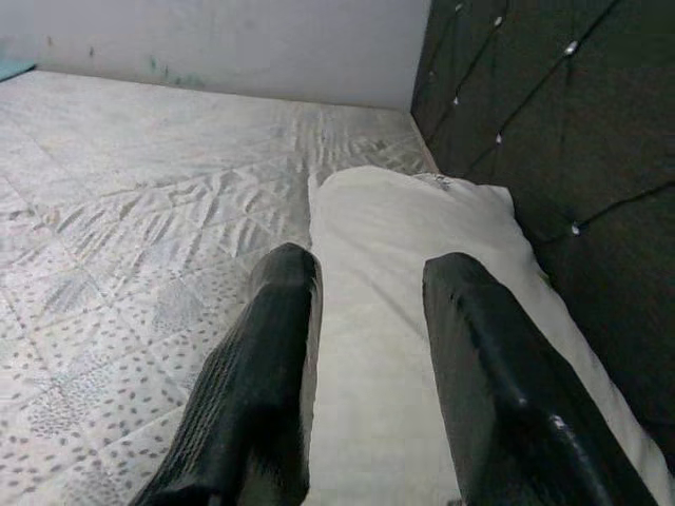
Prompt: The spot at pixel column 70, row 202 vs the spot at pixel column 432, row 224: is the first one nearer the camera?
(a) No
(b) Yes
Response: (a) No

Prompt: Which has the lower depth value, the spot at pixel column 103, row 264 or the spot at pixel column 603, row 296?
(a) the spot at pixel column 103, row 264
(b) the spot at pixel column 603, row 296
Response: (b) the spot at pixel column 603, row 296

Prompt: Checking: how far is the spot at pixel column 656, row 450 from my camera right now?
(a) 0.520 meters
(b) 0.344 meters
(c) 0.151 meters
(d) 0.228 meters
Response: (b) 0.344 meters

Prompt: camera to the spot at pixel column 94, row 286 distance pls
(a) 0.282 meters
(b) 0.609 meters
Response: (b) 0.609 meters

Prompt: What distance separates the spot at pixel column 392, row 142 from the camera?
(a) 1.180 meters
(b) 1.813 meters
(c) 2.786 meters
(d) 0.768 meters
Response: (a) 1.180 meters

